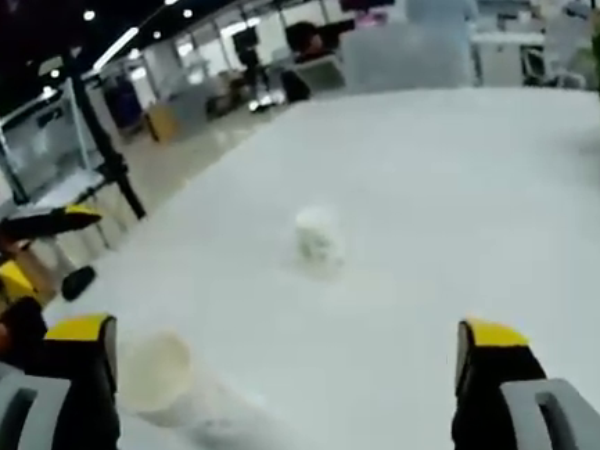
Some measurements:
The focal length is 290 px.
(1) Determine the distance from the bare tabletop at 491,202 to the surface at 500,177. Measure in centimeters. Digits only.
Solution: 7.7
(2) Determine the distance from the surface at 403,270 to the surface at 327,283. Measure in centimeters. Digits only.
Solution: 9.4
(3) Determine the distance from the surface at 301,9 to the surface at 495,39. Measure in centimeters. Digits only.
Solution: 395.1
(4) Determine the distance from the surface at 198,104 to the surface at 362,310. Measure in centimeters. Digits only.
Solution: 527.1
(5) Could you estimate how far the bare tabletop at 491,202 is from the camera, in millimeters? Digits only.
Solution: 373
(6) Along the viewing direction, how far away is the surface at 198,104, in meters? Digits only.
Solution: 4.707
